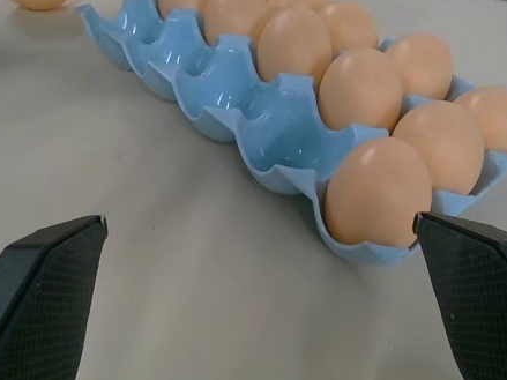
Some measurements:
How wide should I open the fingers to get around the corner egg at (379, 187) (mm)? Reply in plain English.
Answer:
In reality, the corner egg at (379, 187) is 39 millimetres wide.
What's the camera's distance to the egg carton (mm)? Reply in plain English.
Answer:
The range from the camera to the egg carton is 224 millimetres.
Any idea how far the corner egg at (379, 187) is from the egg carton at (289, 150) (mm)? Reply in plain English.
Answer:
The real-world distance between the corner egg at (379, 187) and the egg carton at (289, 150) is approximately 65 millimetres.
